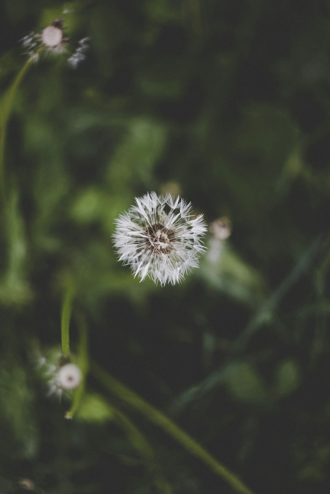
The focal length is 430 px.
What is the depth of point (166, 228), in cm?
22.8
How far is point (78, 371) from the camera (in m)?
0.27
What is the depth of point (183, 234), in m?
0.22
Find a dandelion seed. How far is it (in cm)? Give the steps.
Pixel: (160, 238)
Opposite edges: (121, 215), (197, 262)
Size in the image = sqrt((197 - 121)^2 + (262 - 215)^2) = 89 px
Actual size: about 4.7 cm
Depth = focal length * actual size / size in the image = 430 * 4.7 / 89 = 22.7 cm
